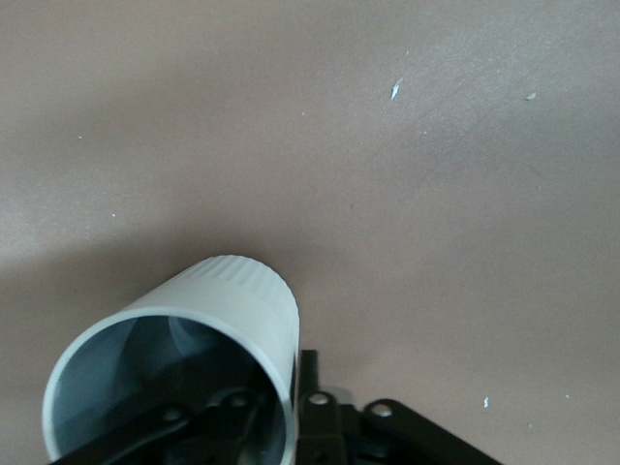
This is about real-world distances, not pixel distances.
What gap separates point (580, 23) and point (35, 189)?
30.4 centimetres

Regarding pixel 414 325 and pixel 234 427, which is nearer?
pixel 234 427

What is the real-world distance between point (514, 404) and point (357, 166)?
16.6cm

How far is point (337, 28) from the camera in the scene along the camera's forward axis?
0.193m

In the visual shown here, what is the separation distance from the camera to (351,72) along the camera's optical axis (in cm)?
19.6

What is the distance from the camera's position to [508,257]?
0.675ft

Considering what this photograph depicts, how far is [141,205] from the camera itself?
0.687 ft

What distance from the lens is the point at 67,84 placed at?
0.661ft

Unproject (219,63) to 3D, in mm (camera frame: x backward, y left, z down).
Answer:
(-197, 49, -90)

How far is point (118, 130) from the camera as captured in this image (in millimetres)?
204

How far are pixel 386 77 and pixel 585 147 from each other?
0.112 meters

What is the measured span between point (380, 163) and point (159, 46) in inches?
5.22

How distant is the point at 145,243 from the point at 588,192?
0.245 metres

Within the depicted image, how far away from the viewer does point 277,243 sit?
0.210 m

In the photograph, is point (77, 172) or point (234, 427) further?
point (77, 172)

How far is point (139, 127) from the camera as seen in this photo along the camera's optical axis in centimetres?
20.3

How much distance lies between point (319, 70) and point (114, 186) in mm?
129

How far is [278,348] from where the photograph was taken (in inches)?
5.49

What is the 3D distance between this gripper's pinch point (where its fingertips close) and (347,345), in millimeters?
62

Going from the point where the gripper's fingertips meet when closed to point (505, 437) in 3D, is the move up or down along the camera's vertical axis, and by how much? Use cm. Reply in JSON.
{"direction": "down", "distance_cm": 6.1}

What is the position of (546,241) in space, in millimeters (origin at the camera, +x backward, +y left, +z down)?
(-204, -128, 4)

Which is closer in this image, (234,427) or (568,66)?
(234,427)

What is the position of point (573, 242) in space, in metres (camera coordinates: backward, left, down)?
(-0.203, -0.143, 0.005)

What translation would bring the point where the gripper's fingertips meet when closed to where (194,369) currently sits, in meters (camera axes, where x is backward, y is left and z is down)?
(-0.043, 0.055, 0.015)

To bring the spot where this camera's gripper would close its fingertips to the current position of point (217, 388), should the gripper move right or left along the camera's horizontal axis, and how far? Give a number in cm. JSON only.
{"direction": "left", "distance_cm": 4.1}
